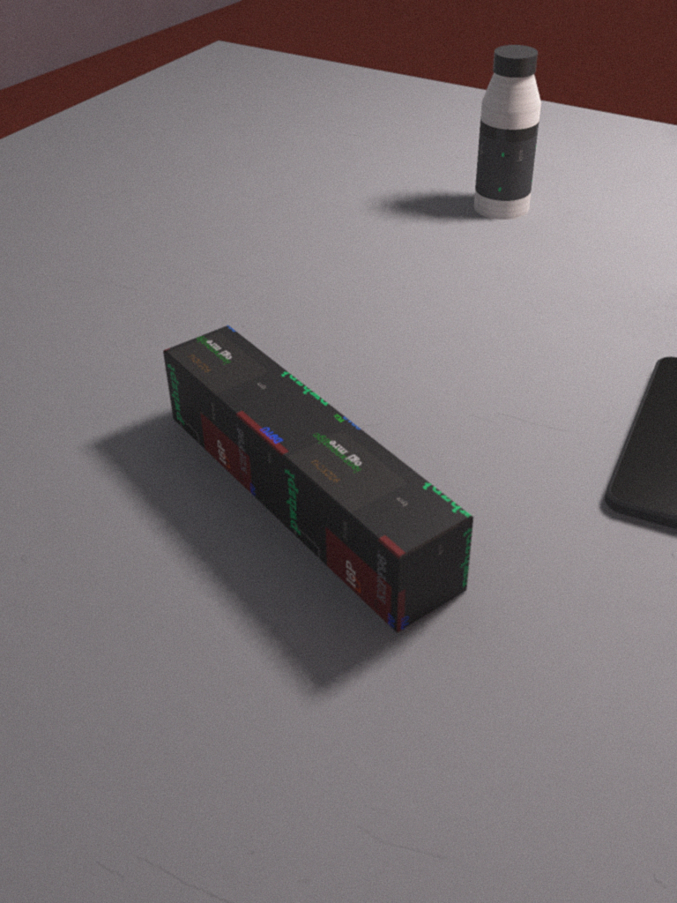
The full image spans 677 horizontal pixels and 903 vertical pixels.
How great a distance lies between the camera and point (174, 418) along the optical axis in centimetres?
56.0

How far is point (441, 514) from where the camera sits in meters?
0.429

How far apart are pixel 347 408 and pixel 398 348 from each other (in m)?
0.069

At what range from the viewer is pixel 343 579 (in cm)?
46.2

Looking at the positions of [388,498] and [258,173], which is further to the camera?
[258,173]

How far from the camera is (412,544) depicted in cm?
41.5

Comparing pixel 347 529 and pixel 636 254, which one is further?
pixel 636 254

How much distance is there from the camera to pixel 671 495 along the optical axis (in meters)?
0.495

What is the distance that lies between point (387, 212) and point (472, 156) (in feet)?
0.423

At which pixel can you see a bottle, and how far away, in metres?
(508, 135), 0.711 metres

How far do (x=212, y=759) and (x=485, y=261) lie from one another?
43.0 centimetres

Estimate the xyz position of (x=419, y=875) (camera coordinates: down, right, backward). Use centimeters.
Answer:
(15.0, 2.9, -35.3)

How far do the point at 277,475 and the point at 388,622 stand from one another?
0.293 ft

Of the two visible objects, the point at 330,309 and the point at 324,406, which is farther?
the point at 330,309

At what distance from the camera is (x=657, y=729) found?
0.398 m

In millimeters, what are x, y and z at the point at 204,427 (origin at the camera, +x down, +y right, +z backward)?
(-13, -72, -529)

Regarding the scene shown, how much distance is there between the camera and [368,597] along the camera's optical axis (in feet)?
1.467

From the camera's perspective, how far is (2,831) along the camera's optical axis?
0.369 meters
